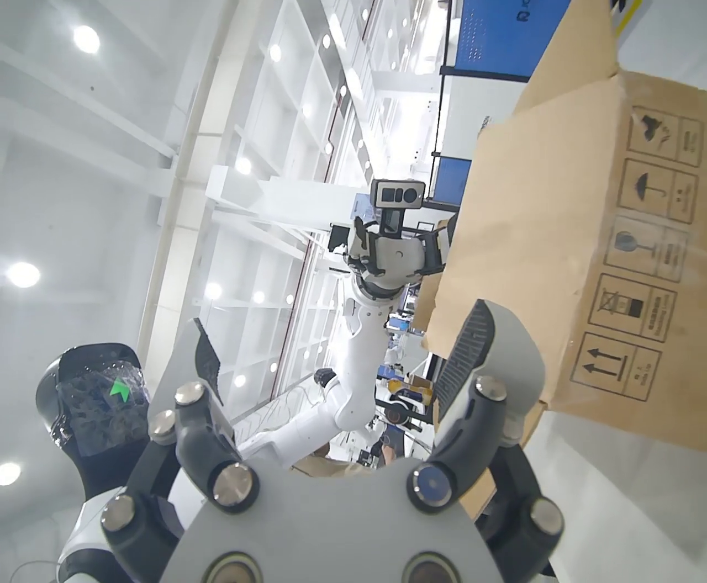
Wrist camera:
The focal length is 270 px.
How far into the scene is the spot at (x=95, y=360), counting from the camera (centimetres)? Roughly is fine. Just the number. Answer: 48
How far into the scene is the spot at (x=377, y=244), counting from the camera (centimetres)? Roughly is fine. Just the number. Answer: 31
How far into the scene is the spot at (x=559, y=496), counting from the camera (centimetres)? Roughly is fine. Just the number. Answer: 34
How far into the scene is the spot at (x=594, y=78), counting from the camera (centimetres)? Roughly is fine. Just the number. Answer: 19
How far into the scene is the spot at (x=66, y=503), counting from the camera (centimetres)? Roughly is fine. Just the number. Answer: 254
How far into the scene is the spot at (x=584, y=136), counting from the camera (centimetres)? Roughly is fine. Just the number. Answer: 19
